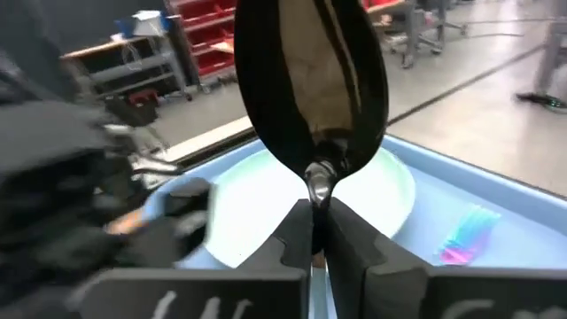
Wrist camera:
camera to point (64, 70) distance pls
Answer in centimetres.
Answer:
35.9 centimeters
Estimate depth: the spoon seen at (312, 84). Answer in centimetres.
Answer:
9.8 centimeters
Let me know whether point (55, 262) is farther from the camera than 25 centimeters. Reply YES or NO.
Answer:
NO
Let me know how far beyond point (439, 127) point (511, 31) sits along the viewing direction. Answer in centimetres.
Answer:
146.5 centimeters
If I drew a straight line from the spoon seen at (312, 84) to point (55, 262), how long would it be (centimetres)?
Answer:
13.6 centimeters
